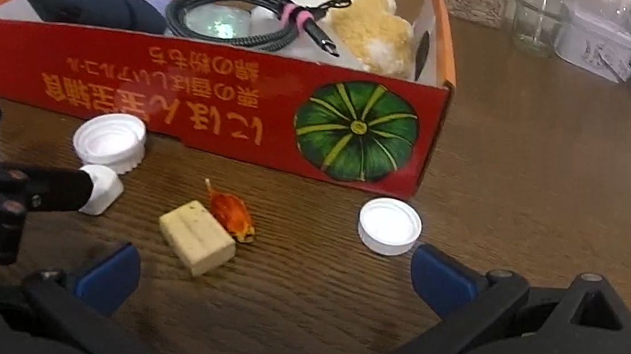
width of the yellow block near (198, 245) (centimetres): 2.3
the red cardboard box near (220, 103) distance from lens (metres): 0.208
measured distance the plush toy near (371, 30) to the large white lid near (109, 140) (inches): 7.4
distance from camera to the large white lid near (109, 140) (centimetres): 21.3
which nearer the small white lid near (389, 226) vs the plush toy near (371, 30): small white lid
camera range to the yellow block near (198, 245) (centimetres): 16.9
